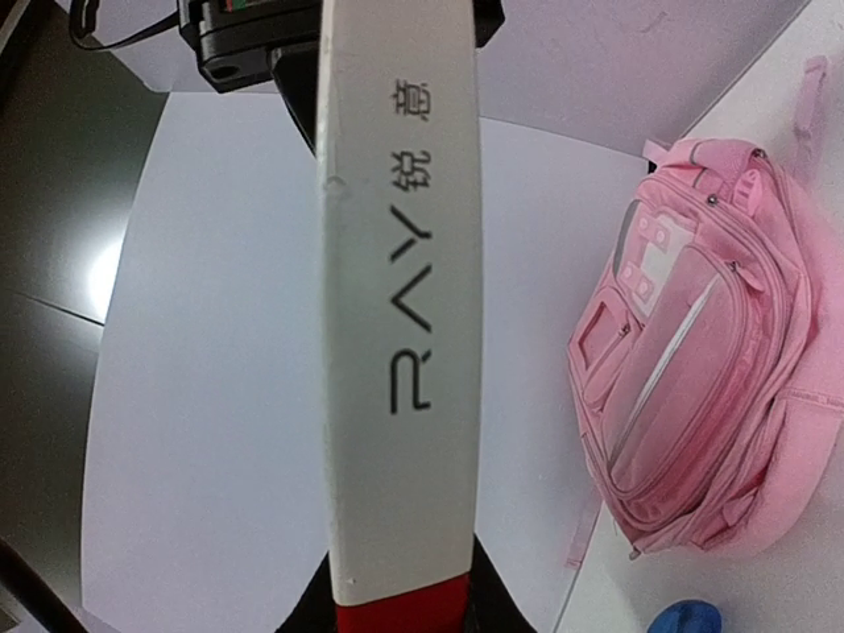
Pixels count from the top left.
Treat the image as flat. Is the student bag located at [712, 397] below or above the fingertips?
above
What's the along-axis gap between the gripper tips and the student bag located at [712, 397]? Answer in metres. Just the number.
0.15
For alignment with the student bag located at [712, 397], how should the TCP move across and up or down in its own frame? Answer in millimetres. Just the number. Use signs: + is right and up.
(+210, -81)
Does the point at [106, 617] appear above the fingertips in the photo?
no
